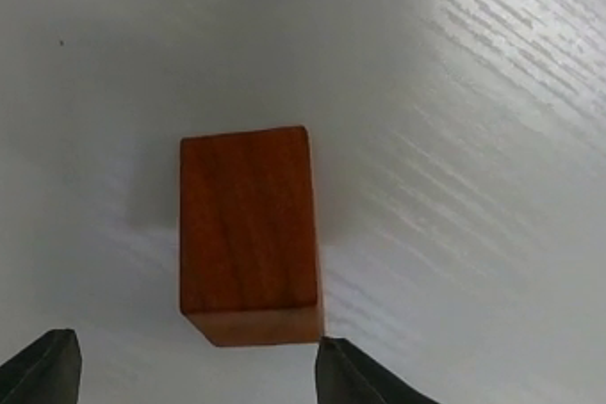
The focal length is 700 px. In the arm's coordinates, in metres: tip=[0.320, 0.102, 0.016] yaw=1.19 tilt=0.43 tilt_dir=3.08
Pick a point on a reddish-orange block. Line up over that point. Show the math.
Reddish-orange block: at (248, 228)
Where the gripper would land: (196, 333)
Error right in the picture ≈ 0.012 m
Error up in the picture ≈ 0.025 m
Picture right, in the arm's axes = (cos(yaw), sin(yaw)) = (cos(1.19), sin(1.19)) = (0.372, 0.928)
Picture up, in the arm's axes = (-sin(yaw), cos(yaw)) = (-0.928, 0.372)
Move = error right × picture right + error up × picture up = 0.012 × (0.372, 0.928) + 0.025 × (-0.928, 0.372) = (-0.019, 0.020) m
Target = tip + move = (0.320, 0.102) + (-0.019, 0.020) = (0.301, 0.122) m
Distance to move = √((-0.019)² + 0.020²) = 0.028 m
Lined up before moving (within 0.02 m)? 0.028 ≥ 0.02, so no
